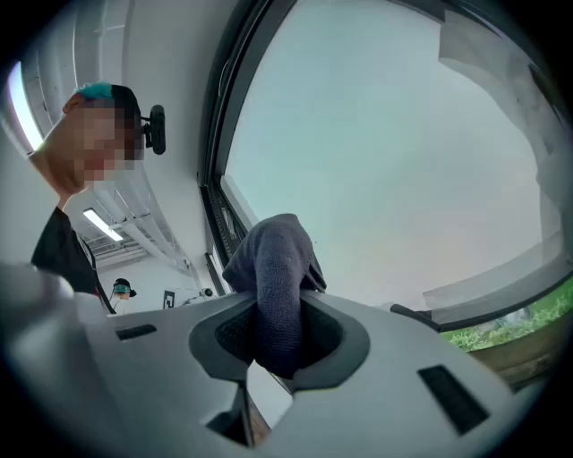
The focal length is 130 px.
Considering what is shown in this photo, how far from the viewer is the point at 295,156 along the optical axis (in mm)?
305

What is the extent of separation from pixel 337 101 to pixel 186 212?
1061mm

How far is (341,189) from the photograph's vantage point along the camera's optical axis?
259 millimetres

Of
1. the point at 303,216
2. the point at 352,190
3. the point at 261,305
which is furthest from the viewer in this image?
the point at 303,216

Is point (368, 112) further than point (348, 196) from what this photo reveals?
No

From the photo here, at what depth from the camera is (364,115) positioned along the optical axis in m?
0.171

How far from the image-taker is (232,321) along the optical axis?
0.210ft

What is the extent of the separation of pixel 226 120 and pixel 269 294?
0.512 meters

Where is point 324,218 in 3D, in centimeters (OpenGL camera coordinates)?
(9.8, 1.2, -31.9)

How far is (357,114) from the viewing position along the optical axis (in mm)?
176

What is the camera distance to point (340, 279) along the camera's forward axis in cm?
35.2

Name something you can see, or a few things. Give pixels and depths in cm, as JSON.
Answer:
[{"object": "cloth", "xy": [276, 269], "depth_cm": 9.2}]

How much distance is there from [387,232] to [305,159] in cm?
22.8

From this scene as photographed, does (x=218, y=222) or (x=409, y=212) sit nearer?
(x=409, y=212)

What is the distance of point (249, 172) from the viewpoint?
1.508ft

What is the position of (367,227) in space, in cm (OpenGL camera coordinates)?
(16.9, -0.8, -24.9)

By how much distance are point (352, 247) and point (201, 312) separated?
30.6 centimetres

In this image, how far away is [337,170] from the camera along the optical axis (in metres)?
0.248
